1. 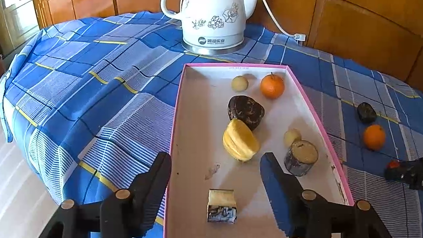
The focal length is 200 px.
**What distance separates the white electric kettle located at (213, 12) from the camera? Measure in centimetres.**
36.3 centimetres

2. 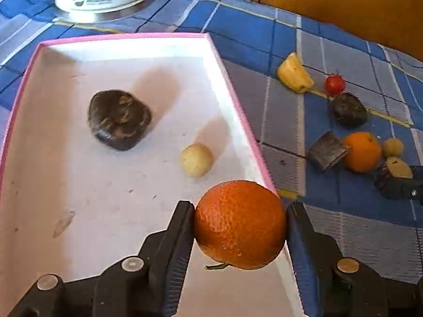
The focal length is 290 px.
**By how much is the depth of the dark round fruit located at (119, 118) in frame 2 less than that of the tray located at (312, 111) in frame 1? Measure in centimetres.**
4.8 centimetres

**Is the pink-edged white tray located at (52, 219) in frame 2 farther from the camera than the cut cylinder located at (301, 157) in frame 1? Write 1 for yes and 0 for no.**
0

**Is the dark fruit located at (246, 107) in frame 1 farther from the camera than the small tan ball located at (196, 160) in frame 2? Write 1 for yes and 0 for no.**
1

